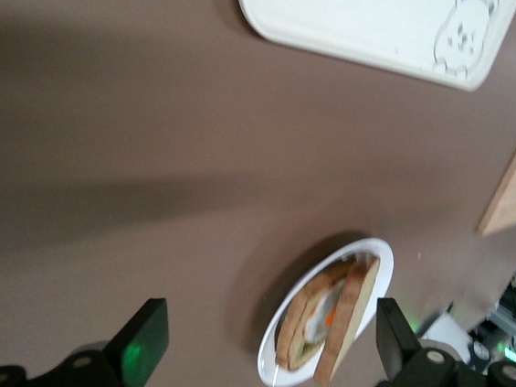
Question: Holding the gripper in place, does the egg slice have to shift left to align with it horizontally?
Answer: Yes.

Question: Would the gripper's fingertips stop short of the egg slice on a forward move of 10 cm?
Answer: Yes.

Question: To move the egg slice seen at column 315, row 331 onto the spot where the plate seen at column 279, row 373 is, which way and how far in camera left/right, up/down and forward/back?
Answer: 4.4 cm to the left; 5.7 cm down; 1.1 cm forward.

